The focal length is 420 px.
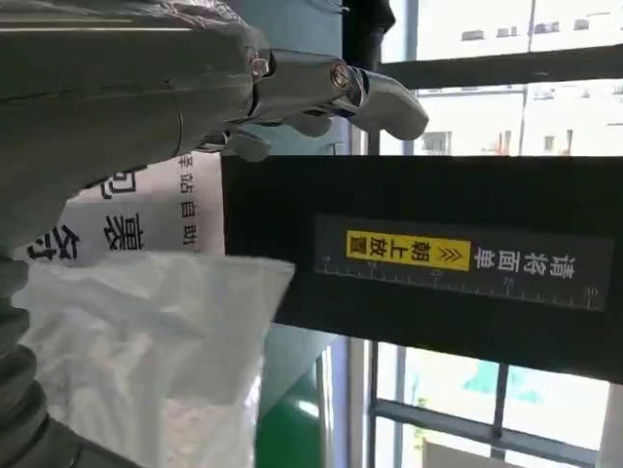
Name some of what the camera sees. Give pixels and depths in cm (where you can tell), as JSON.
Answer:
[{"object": "scanner post", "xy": [487, 263], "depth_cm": 27.2}, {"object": "parcel", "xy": [164, 351]}]

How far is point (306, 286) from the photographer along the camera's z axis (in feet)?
1.115

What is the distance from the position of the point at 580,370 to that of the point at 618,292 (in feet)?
0.180

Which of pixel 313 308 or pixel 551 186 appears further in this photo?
pixel 313 308

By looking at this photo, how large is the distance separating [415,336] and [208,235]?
182mm

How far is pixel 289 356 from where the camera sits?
545mm

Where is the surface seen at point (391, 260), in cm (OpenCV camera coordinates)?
(5.9, 2.0, 30.3)

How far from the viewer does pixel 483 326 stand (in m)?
0.280

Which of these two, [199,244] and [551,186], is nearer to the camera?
[551,186]

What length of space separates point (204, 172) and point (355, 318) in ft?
0.550

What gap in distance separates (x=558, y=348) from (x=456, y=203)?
0.372 feet

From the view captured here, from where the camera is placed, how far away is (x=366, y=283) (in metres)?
0.315

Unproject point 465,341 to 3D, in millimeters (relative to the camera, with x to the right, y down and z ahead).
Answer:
(108, 75, 288)

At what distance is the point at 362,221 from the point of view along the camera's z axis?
30.8cm

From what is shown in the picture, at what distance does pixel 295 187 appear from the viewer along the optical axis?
32.9cm

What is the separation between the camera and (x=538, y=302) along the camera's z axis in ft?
0.858

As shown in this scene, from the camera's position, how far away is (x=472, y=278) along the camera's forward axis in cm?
27.8
